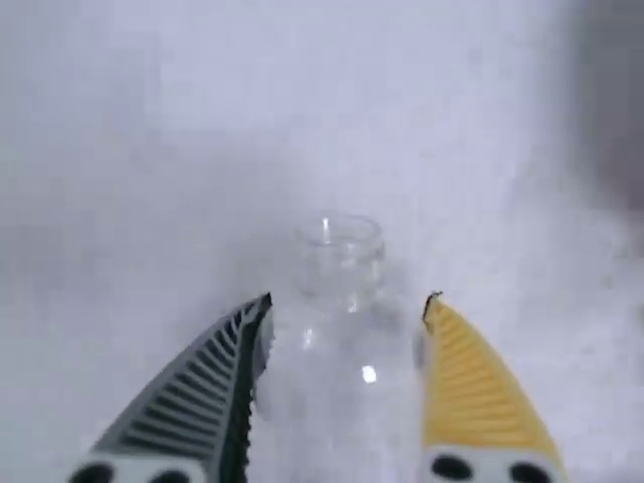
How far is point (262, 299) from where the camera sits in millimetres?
125

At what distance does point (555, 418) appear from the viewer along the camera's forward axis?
0.144 meters

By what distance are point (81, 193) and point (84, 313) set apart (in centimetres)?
3.6

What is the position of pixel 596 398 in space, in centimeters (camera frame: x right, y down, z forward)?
(8.5, 4.8, 14.1)

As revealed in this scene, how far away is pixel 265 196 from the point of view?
0.121 meters

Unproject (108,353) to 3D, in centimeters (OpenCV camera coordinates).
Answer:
(-6.5, 3.3, 13.8)

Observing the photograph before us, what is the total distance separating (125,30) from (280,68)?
0.037 metres

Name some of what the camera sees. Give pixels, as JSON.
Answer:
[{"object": "uncapped clear bottle", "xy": [342, 257]}]

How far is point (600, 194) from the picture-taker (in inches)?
4.70

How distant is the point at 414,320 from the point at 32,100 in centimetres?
11.6

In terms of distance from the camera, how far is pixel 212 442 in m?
0.080

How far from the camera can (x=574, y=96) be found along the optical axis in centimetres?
11.1

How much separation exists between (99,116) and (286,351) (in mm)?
82

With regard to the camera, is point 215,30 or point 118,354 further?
point 118,354

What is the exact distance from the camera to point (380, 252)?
0.126m

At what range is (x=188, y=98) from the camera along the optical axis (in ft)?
0.369
